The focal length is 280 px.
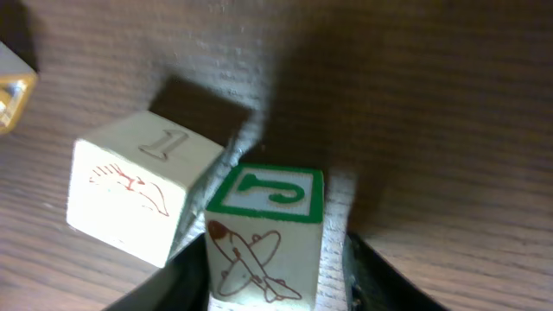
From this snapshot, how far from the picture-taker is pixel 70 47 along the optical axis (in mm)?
89

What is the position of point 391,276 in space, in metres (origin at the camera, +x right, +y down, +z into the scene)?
(0.027, 0.028, 0.065)

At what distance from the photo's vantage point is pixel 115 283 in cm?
12.9

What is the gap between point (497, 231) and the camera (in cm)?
9.0

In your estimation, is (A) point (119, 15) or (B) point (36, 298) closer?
(A) point (119, 15)

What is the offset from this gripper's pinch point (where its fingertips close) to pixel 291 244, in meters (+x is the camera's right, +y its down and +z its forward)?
(0.005, -0.013, -0.026)

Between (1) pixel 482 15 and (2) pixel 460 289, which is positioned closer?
(1) pixel 482 15

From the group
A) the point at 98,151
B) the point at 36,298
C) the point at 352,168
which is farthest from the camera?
the point at 36,298

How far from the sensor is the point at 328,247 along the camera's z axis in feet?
0.335

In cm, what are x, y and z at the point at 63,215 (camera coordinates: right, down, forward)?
(-8.9, 2.6, 11.8)

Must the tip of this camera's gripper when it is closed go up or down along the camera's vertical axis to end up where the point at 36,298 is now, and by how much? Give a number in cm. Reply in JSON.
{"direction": "down", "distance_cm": 3.9}

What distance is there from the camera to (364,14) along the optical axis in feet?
0.240

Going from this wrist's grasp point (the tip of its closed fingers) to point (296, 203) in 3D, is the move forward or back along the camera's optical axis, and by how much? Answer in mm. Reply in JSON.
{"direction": "back", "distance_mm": 21}

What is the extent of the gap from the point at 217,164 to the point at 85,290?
0.346 feet

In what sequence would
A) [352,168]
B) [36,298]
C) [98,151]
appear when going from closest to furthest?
[98,151] < [352,168] < [36,298]

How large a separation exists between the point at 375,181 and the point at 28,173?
0.438ft

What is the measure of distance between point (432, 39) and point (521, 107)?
0.102 ft

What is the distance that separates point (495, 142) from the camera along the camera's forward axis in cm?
8.0

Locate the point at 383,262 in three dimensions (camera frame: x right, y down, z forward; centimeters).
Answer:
(2.8, 2.8, 7.1)

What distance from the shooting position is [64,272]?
132mm

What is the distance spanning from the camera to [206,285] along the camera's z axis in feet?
0.267

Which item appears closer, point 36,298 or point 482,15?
point 482,15

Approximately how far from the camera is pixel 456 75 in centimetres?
7.5

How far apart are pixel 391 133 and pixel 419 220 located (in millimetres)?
32

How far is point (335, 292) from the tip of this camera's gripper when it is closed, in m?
0.035

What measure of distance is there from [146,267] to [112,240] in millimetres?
53
